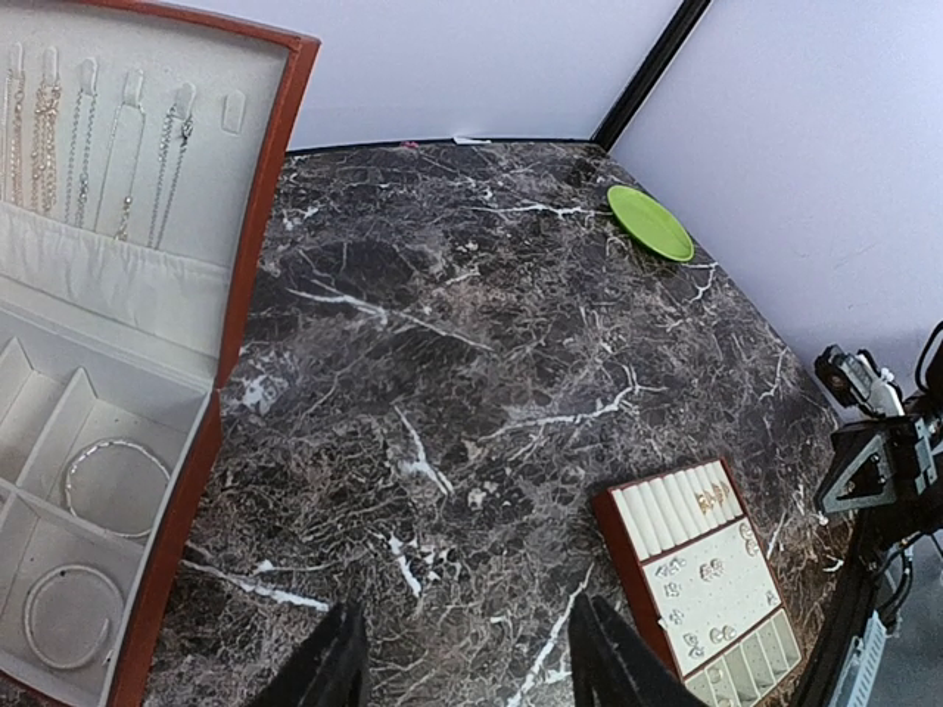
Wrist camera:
the box near (699, 582) left/right from fingers ... Right 0.18 m
